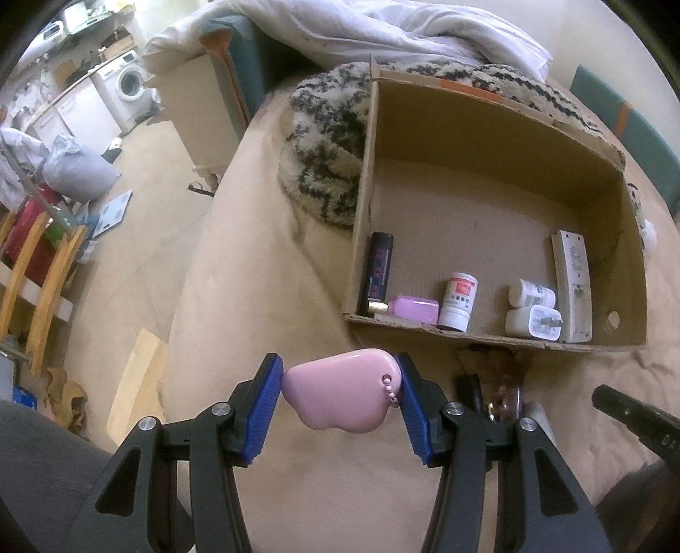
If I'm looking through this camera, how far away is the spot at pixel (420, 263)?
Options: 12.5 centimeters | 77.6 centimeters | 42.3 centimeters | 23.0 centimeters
23.0 centimeters
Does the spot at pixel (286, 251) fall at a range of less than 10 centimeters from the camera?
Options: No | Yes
No
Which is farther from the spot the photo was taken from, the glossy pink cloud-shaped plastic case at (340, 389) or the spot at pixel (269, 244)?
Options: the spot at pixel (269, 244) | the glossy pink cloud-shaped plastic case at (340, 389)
the spot at pixel (269, 244)
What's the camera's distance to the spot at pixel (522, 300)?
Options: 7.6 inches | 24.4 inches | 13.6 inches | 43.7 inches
7.6 inches
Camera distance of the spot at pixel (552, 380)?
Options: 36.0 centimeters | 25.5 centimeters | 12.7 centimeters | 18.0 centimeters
18.0 centimeters
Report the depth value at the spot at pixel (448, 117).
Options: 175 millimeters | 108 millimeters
175 millimeters
